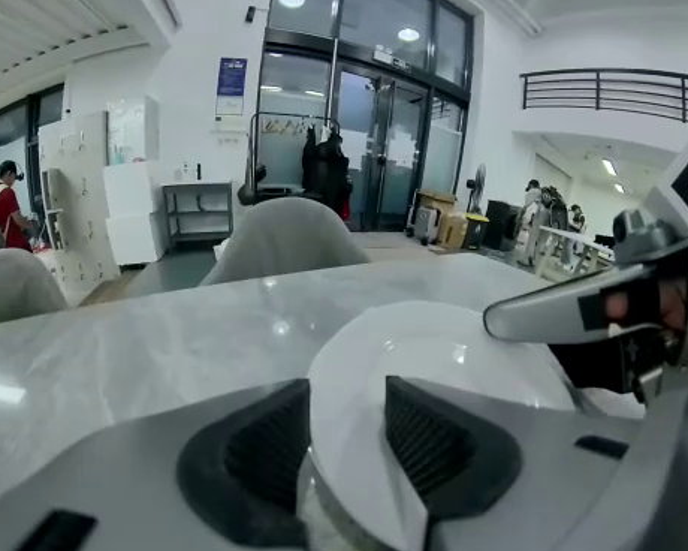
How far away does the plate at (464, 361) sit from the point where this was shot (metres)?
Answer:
Approx. 0.15 m.
